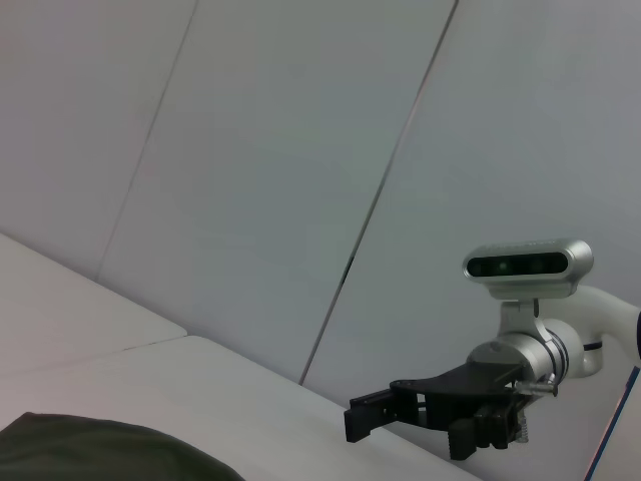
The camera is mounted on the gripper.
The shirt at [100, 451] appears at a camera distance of 509 millimetres.
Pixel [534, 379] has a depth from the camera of 491 millimetres.
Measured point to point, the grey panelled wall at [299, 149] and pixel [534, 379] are 529 millimetres apart.
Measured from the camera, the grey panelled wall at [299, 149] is 914 millimetres away.
